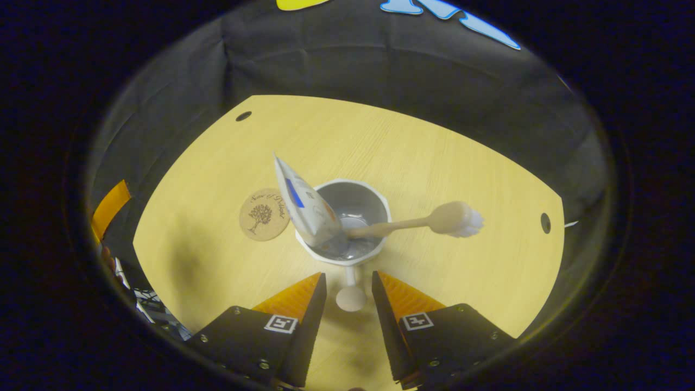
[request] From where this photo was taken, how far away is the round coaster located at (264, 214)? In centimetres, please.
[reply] 25.8 cm
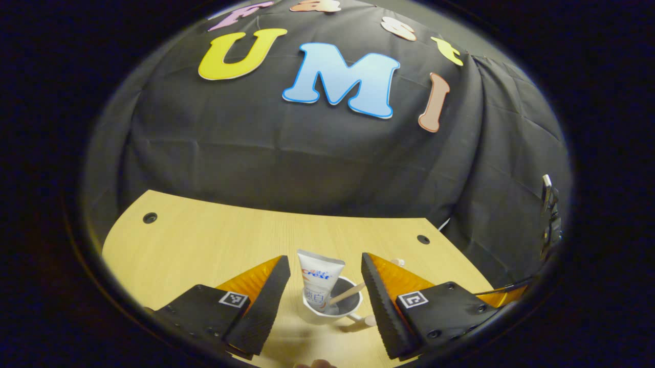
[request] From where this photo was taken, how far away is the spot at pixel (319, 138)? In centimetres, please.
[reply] 62.2 cm
